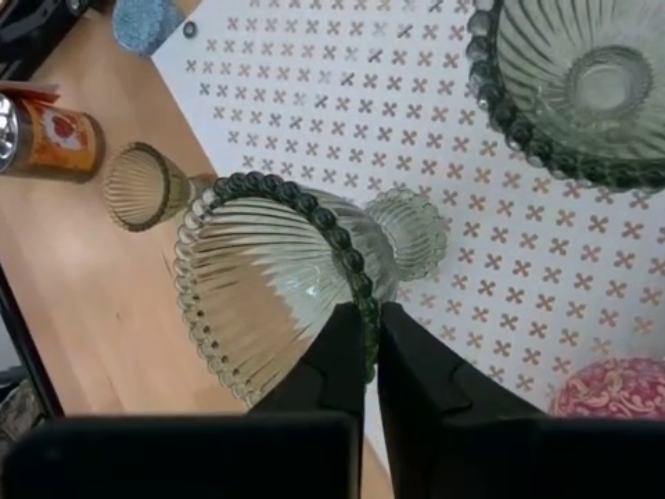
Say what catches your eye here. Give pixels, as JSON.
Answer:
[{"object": "ribbed olive-clear glass cup", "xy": [283, 283]}]

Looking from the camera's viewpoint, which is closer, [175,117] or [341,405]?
[341,405]

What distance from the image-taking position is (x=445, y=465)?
0.190 feet

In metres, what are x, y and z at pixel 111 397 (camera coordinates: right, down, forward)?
(-0.241, 0.161, 0.485)

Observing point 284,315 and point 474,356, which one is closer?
point 284,315

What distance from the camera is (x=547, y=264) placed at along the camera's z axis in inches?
6.97

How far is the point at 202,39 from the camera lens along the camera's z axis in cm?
23.4

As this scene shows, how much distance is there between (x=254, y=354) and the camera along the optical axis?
132mm

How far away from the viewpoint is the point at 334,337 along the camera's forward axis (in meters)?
0.084

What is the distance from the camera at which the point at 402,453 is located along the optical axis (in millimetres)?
77

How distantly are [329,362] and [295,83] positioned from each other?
17.3 centimetres

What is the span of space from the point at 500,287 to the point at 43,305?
53.2 cm

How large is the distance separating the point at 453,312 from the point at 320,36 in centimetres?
14.0

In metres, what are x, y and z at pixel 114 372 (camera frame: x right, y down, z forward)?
(-0.236, 0.132, 0.481)

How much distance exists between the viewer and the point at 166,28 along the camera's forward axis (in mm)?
399

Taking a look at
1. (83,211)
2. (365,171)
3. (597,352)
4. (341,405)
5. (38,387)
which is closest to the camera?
(341,405)

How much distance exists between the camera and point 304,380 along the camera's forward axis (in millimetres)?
68

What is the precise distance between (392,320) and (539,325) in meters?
0.112
